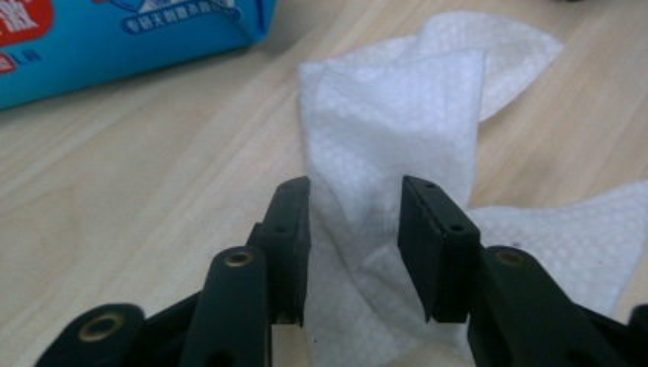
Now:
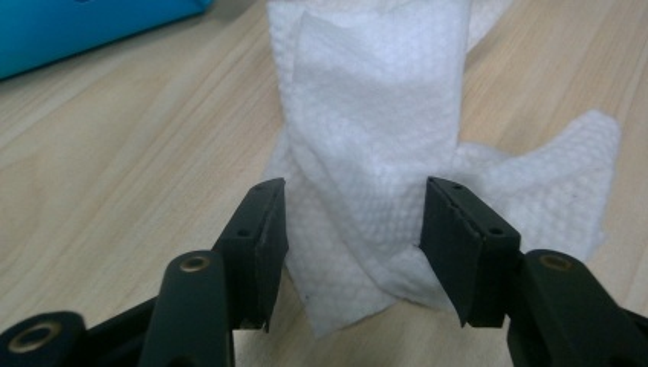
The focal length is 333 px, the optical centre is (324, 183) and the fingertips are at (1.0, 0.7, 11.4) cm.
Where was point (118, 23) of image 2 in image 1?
[165, 54]
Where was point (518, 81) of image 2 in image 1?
[558, 153]
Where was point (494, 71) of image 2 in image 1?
[535, 140]
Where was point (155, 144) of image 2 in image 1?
[195, 184]
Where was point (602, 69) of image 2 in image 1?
[639, 149]
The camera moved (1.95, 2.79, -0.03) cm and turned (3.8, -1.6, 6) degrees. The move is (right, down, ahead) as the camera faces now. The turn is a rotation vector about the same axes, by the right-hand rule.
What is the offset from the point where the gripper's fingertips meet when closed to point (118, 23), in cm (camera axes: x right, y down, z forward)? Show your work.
Match in image 1: (165, 54)
Lens distortion: small
Without the rotation = (165, 54) rotated by (-3.8, 1.6, -6) degrees = (168, 96)
Disparity in y = 96 − 23 = 73 px
Pixels from centre = 96 − 183 = -87 px
Depth = (focal length × move down − pixels from centre × move ahead) / disparity = (333 × 2.79 − (-87) × (-0.03)) / 73 = (929.07 − 2.61) / 73 = 926.46 / 73 = 12.7 cm
Right of the camera ≈ -8.0 cm
Down from the camera ≈ -6.2 cm
Offset = (right, down, depth) − fingertips = (-8.0, -6.2, 12.7) − (1.0, 0.7, 11.4) = (-9.0, -6.9, 1.3) cm
Between the fingers? no
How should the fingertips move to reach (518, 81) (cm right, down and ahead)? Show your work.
Match in image 1: (558, 153)
Lens distortion: small
Without the rotation = (558, 153) rotated by (-3.8, 1.6, -6) degrees = (567, 150)
Disparity in y = 150 − 81 = 69 px
Pixels from centre = 150 − 183 = -33 px
Depth = (focal length × move down − pixels from centre × move ahead) / disparity = (333 × 2.79 − (-33) × (-0.03)) / 69 = (929.07 − 0.99) / 69 = 928.08 / 69 = 13.5 cm
Right of the camera = (x − centre x) × depth / focal length = (518 − 324) × 13.5 / 333 = 7.9 cm
Down from the camera = (y − centre y) × depth / focal length = (81 − 183) × 13.5 / 333 = -4.1 cm
Offset = (right, down, depth) − fingertips = (7.9, -4.1, 13.5) − (1.0, 0.7, 11.4) = (6.9, -4.8, 2.1) cm
Between the fingers? no
